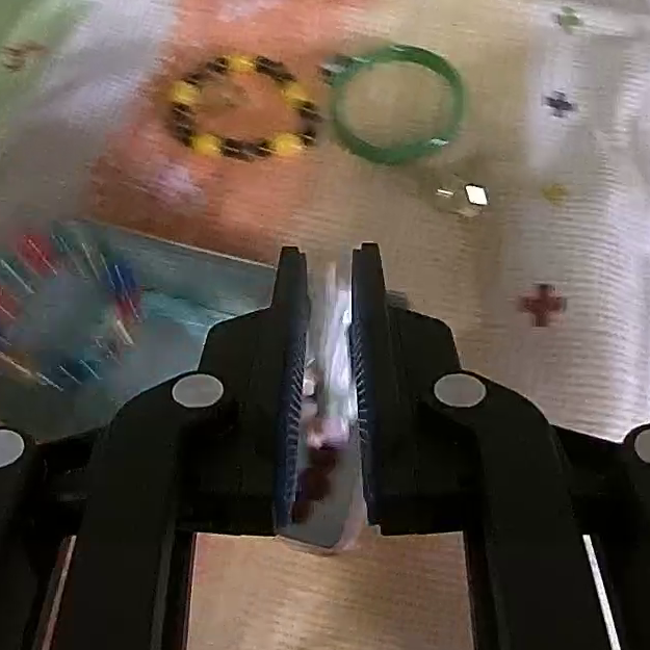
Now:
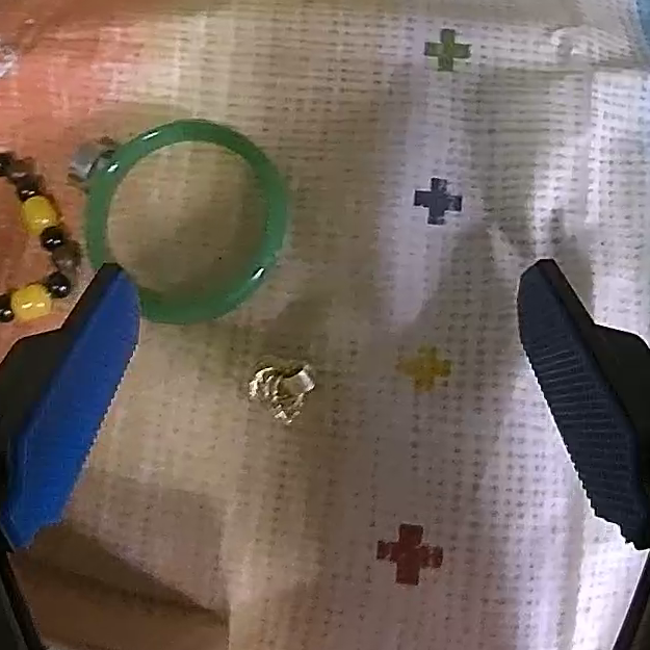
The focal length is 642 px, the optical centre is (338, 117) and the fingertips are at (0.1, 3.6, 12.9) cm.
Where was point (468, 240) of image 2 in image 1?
[577, 128]
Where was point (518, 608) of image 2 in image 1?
[614, 341]
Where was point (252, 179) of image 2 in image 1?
[446, 85]
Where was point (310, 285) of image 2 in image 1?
[479, 146]
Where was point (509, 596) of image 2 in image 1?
[607, 331]
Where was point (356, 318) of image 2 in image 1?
[508, 166]
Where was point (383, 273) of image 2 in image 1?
[526, 142]
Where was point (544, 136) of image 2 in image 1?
[625, 73]
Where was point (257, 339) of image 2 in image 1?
[440, 174]
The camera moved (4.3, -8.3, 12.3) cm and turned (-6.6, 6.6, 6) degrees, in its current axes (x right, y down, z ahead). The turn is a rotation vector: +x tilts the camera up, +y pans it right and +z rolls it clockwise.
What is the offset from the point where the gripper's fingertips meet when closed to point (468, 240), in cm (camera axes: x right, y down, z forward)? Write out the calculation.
Match in image 1: (577, 128)
Lens distortion: small
Corrected for the turn = (577, 128) rotated by (6.6, -6.6, -6) degrees = (493, 34)
Parallax in y = 34 - 240 = -206 px
Pixels from centre = 34 - 117 = -83 px
Depth = (focal length * move down - pixels from centre * move ahead) / parallax = (642 * (-8.3) - (-83) * 12.3) / (-206) = (-5328.6 - (-1020.9)) / (-206) = -4307.7 / (-206) = 20.9 cm
Right of the camera ~ 4.4 cm
Down from the camera ~ 4.1 cm
Offset = (right, down, depth) - fingertips = (4.4, 4.1, 20.9) - (0.1, 3.6, 12.9) = (4.3, 0.5, 8.0) cm
Between the fingers? no
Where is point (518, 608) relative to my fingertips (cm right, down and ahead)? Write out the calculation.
Match in image 1: (614, 341)
Lens distortion: too large to triangulate
Estimated depth ~ 13.7 cm
Right of the camera ~ 5.1 cm
Down from the camera ~ 14.0 cm
Offset = (right, down, depth) - fingertips = (5.1, 14.0, 13.7) - (0.1, 3.6, 12.9) = (5.0, 10.4, 0.8) cm
Between the fingers? no
